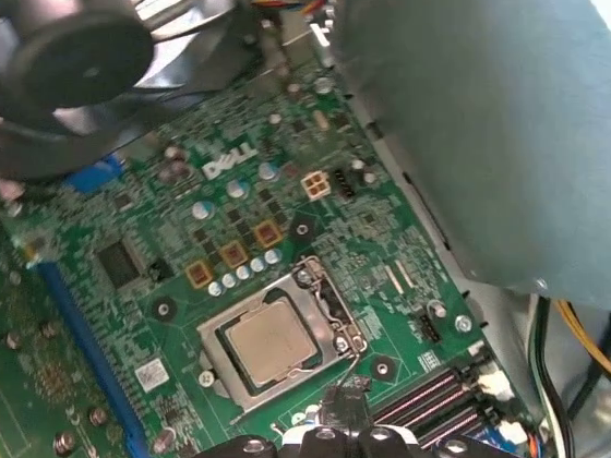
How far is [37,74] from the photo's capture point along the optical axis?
0.10 meters

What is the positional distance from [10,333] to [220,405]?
9.2 centimetres

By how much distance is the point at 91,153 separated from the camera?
153mm

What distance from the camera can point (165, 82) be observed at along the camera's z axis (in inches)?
5.83

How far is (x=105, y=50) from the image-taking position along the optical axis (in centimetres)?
10.7

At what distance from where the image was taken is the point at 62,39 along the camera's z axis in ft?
0.32

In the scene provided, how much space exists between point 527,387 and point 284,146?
165mm

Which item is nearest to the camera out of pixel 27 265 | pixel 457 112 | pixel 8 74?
pixel 8 74

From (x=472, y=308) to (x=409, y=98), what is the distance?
0.366 ft

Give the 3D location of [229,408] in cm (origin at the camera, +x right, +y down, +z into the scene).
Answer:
(-3.5, 8.4, 20.3)

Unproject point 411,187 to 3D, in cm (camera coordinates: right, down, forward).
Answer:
(5.2, -2.1, 21.1)

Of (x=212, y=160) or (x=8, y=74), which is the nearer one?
(x=8, y=74)

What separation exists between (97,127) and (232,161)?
0.224ft

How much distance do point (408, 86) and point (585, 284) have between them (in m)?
0.09

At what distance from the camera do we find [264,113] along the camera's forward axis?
20.9cm

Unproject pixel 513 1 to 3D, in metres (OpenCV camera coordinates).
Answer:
(0.041, -0.044, 0.082)

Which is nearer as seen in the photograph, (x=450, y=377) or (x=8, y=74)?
(x=8, y=74)

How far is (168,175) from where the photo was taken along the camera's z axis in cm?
19.7

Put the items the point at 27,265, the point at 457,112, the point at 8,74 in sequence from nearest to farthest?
the point at 8,74, the point at 457,112, the point at 27,265

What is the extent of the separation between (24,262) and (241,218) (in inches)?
3.78

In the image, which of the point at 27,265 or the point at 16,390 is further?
the point at 27,265

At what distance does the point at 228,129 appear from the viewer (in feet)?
0.69

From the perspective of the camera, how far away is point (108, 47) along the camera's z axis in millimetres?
106
